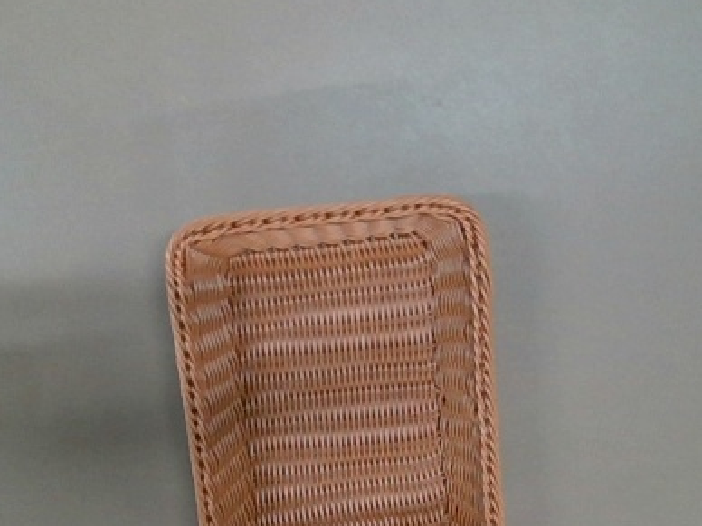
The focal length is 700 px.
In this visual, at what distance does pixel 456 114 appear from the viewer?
57.8 cm

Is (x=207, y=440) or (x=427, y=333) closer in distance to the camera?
(x=207, y=440)

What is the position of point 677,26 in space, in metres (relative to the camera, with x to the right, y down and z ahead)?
(0.262, -0.190, 0.568)

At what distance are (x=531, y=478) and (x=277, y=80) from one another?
1.329 feet

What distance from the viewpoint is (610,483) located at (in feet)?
2.009

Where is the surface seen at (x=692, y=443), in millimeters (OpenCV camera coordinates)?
(302, 160, 608)

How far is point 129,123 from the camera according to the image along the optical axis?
1.900ft

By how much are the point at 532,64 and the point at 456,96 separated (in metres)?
0.066

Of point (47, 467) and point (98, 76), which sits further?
point (47, 467)

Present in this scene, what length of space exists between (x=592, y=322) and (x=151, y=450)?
0.400 meters

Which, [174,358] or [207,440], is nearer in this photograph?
[207,440]

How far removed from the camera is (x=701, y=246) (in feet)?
1.931

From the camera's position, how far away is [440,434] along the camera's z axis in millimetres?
605

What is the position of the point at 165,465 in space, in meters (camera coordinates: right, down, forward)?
(-0.164, 0.180, 0.610)

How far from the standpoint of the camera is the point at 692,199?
1.917 ft

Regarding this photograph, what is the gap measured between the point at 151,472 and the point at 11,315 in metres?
0.182

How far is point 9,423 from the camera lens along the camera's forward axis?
608mm

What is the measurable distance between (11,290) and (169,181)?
167 mm

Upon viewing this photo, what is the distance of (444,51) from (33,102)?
336 mm

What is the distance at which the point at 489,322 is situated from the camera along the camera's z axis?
21.14 inches

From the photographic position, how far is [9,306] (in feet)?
1.960
